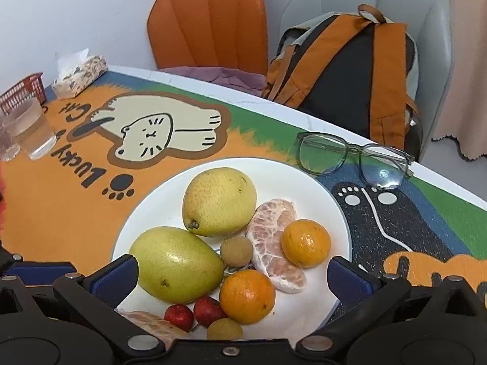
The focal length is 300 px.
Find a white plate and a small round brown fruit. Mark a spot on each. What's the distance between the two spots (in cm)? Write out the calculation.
White plate: at (296, 315), depth ≈ 20.6 cm
Small round brown fruit: at (236, 251), depth ≈ 22.9 cm
Offset in the image plane ≈ 6.5 cm
Depth offset = 22.9 - 20.6 = 2.3 cm
Total distance = √(offset in the image plane² + depth offset²) = √(6.5² + 2.3²) = 6.9 cm
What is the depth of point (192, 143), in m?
0.406
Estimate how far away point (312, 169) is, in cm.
32.6
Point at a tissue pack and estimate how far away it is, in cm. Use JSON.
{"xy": [71, 84], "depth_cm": 62.9}
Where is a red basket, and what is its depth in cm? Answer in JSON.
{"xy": [29, 88], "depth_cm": 71.3}
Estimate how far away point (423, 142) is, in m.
0.523
